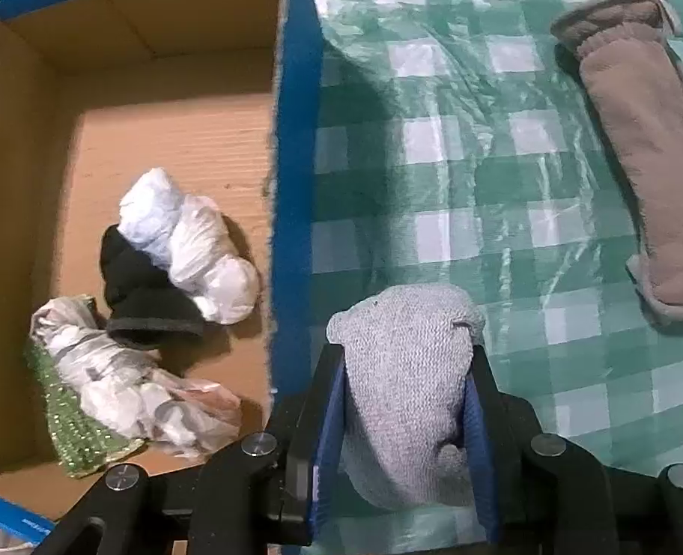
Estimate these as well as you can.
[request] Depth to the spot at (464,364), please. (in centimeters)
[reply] The spot at (464,364) has a depth from the camera of 10.0 cm.
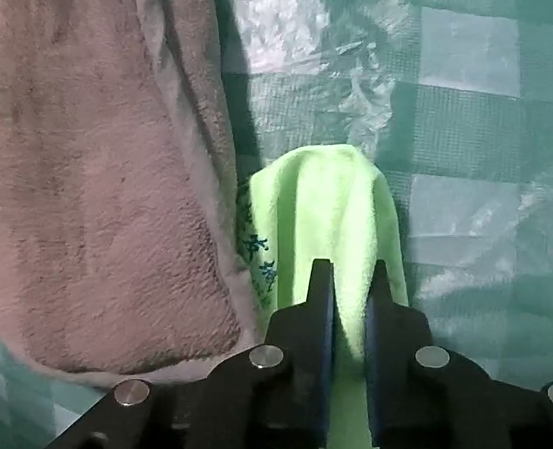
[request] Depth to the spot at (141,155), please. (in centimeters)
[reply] The spot at (141,155) has a depth from the camera of 11.9 cm.
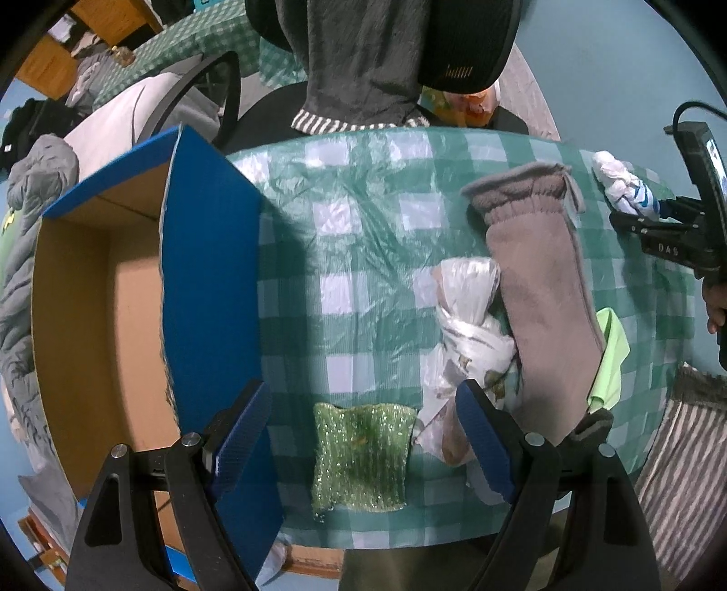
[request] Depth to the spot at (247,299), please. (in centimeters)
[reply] The spot at (247,299) has a depth from the camera of 19.0 cm.
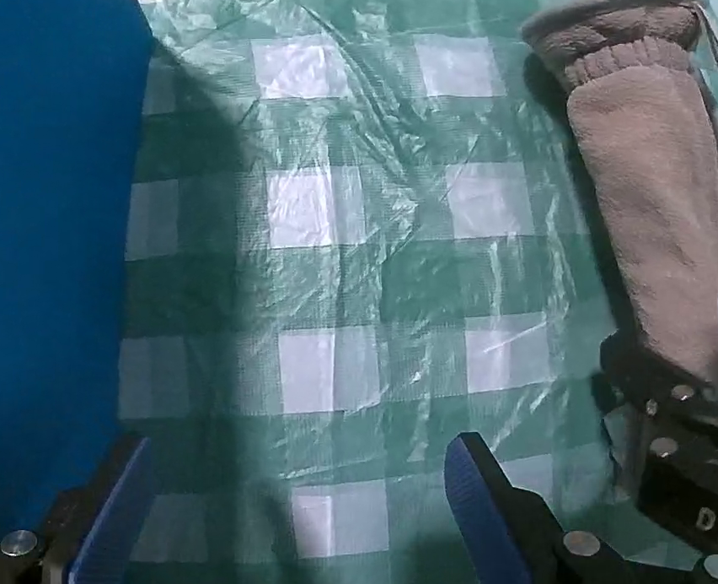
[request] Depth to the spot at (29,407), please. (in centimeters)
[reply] The spot at (29,407) has a depth from the camera of 9.8 cm.
